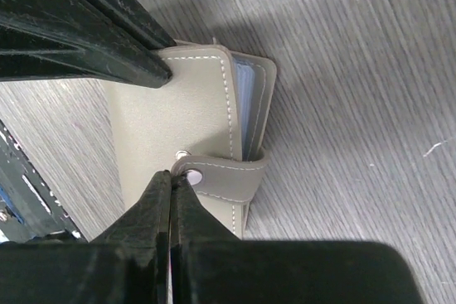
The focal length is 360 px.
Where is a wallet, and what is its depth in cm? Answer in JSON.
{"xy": [188, 126], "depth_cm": 14.8}
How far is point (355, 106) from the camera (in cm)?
14.2
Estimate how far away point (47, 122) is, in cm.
23.3
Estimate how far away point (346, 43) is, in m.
0.13
